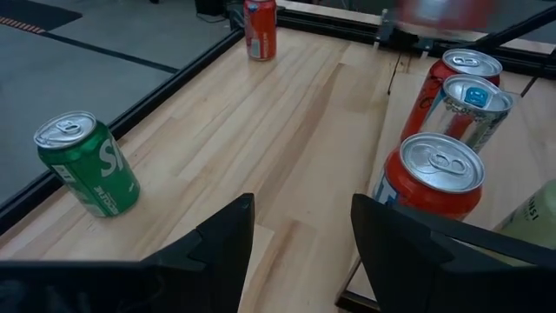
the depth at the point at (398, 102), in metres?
0.441 metres
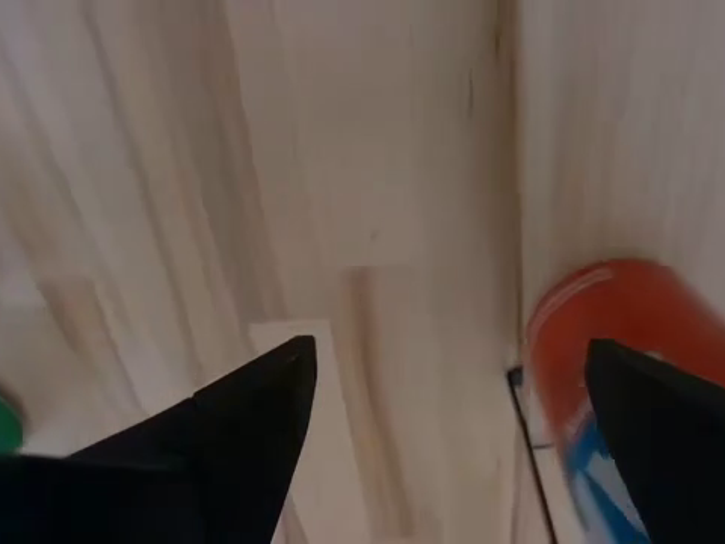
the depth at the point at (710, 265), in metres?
0.169 metres
